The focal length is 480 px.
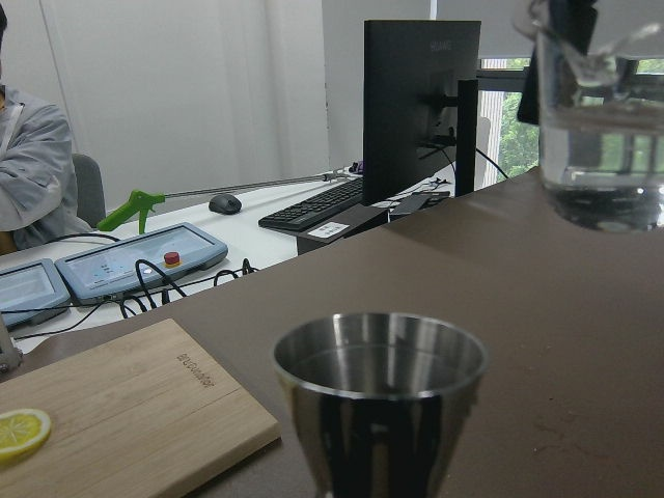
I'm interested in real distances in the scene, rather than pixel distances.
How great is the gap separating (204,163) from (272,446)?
2.526 meters

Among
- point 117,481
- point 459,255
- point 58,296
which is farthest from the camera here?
point 58,296

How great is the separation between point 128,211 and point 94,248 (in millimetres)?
120

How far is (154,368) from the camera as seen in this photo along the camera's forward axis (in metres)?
0.499

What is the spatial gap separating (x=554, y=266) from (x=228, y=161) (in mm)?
2403

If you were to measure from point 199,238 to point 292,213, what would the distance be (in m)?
0.253

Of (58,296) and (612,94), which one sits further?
(58,296)

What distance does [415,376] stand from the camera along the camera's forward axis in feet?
0.633

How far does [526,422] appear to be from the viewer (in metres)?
0.430

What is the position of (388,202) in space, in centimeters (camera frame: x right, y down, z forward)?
(13.9, -12.1, 119.5)

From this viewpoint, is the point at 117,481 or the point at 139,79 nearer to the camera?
the point at 117,481

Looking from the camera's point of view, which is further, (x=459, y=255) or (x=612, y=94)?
(x=459, y=255)

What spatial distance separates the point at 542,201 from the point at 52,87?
7.158 feet

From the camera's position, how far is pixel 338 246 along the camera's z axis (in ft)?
2.664

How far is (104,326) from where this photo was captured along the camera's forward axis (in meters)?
0.609

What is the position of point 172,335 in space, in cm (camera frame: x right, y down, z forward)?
(-18.4, 9.7, 55.5)

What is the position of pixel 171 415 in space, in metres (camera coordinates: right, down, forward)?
(-0.145, 0.148, 0.435)

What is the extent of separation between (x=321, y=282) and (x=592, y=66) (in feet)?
1.902

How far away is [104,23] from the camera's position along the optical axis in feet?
7.354

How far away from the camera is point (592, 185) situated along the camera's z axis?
142mm

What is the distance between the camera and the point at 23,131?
111.3 cm

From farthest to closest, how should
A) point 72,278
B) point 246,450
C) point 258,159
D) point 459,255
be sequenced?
point 258,159 → point 72,278 → point 459,255 → point 246,450

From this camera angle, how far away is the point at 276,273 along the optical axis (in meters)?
0.727
